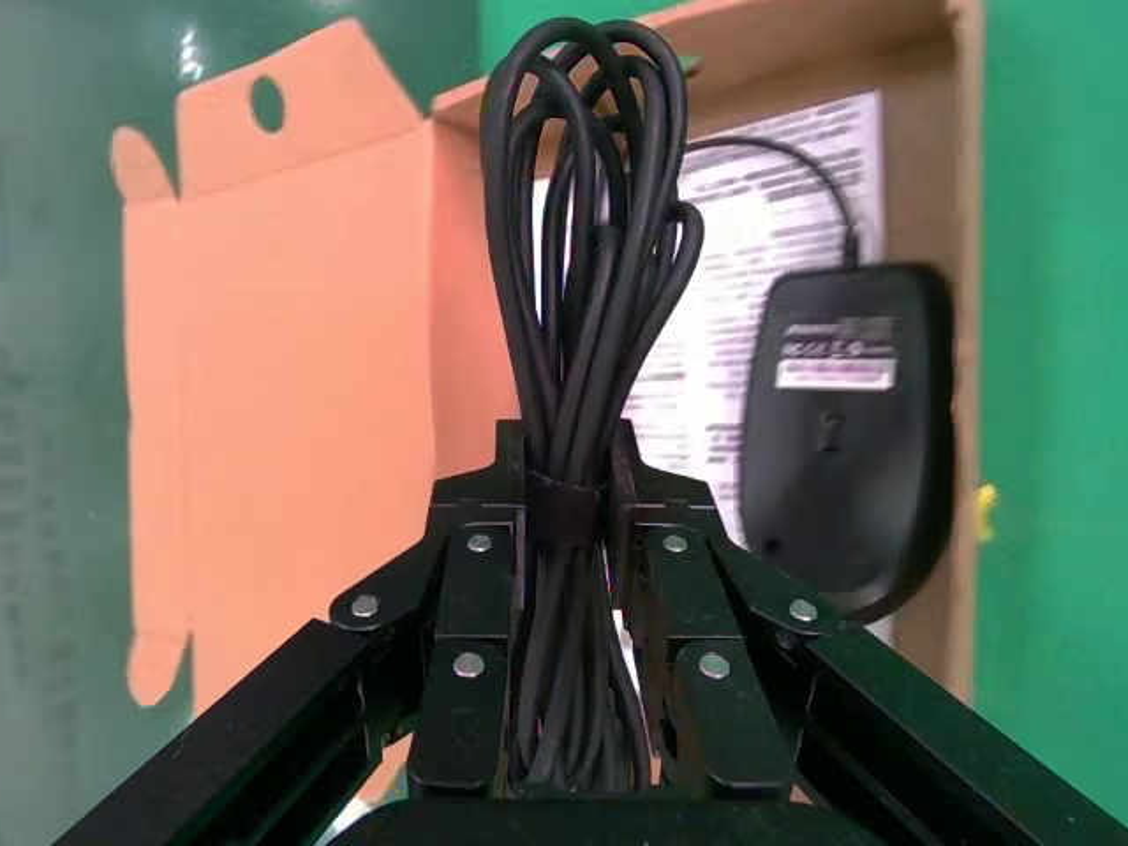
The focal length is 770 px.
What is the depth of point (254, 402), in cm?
39.4
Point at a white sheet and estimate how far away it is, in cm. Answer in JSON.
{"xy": [762, 214], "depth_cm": 24.2}
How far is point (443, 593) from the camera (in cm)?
10.9
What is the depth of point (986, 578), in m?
0.213
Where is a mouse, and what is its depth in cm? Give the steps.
Position in the image: (846, 441)
Endpoints: (742, 426), (952, 426)
Size in pixels = 952 - 742 = 210 px
Physical size ≈ 5.6 cm
Depth = focal length · physical size / size in pixels = 770 · 5.6 / 210 = 20.5 cm
